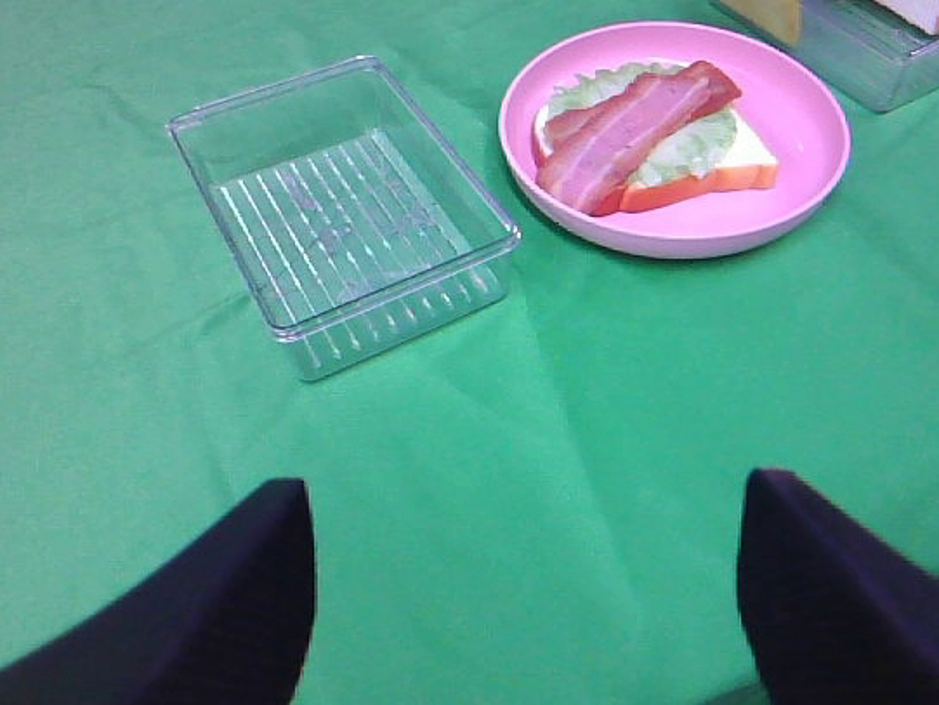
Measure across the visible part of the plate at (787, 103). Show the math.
Physical size ≈ 20.8 cm
Edges: (500, 139), (849, 139)
Size in the image = 849 - 500 = 349 px
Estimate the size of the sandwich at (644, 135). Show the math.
Physical size ≈ 13.0 cm
Edges: (536, 155), (742, 117)
Size in the image = sqrt((742 - 536)^2 + (155 - 117)^2) = 209 px
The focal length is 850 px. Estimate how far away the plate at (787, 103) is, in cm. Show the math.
Depth = focal length * physical size / size in the image = 850 * 20.8 / 349 = 50.7 cm
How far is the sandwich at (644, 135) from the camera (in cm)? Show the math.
Depth = focal length * physical size / size in the image = 850 * 13.0 / 209 = 52.9 cm
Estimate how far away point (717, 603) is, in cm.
36.3
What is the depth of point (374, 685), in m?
0.342
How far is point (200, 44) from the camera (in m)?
0.636
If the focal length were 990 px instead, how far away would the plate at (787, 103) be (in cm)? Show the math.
Depth = focal length * physical size / size in the image = 990 * 20.8 / 349 = 59.0 cm
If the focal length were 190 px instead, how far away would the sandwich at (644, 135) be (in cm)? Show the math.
Depth = focal length * physical size / size in the image = 190 * 13.0 / 209 = 11.8 cm
